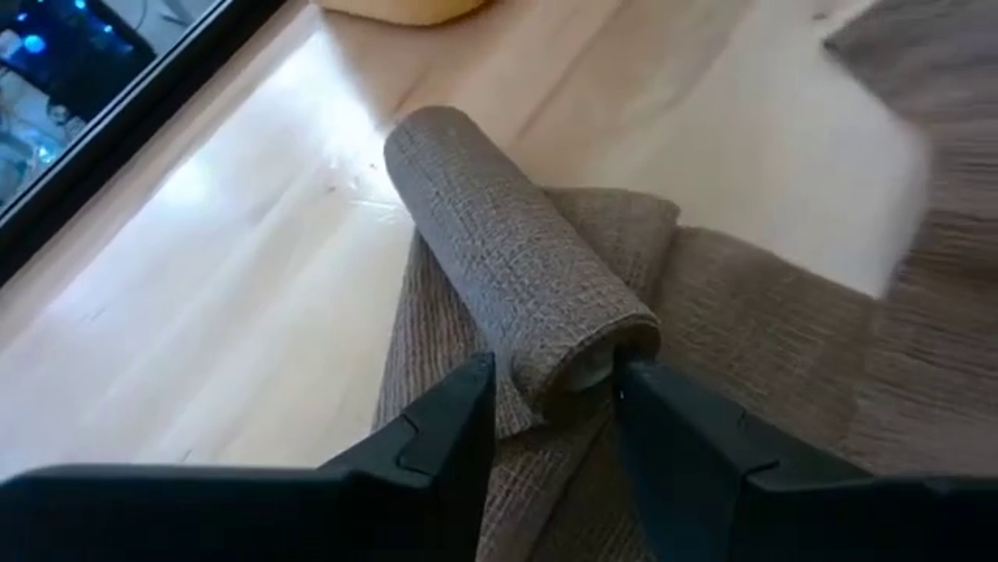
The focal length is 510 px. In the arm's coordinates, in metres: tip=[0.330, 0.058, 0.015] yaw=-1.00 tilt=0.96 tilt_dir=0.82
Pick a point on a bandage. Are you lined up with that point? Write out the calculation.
Bandage: at (515, 256)
Going straight down, the gripper lands at: (549, 373)
Gap right in the image ≈ -0.005 m
Gap up in the image ≈ 0.028 m
Image right, in the arm's axes = (cos(yaw), sin(yaw)) = (cos(-1.00), sin(-1.00)) = (0.540, -0.841)
Image up, in the arm's axes = (-sin(yaw), cos(yaw)) = (0.841, 0.540)
Move = gap right × image right + gap up × image up = -0.005 × (0.540, -0.841) + 0.028 × (0.841, 0.540) = (0.021, 0.019) m
Target = tip + move = (0.330, 0.058) + (0.021, 0.019) = (0.351, 0.077) m
Length of the move = √(0.021² + 0.019²) = 0.028 m
Lined up (within 0.02 m)? 0.028 ≥ 0.02, so no
